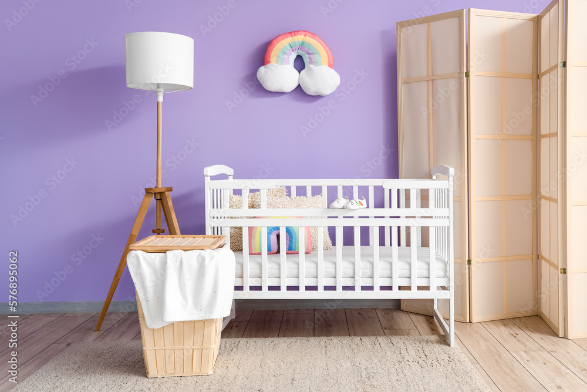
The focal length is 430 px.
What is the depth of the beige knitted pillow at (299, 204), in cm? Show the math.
Opposite edges: (267, 206), (324, 206)
True span ≈ 30.7 cm
Apparent span = 324 − 267 = 57 px
Depth = focal length × true span / apparent span = 430 × 30.7 / 57 = 231.6 cm
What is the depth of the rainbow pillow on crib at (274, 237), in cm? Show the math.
Opposite edges: (248, 240), (310, 239)
True span ≈ 30.9 cm
Apparent span = √((310 − 248)² + (240 − 239)²) = 62 px
Depth = focal length × true span / apparent span = 430 × 30.9 / 62 = 214.3 cm
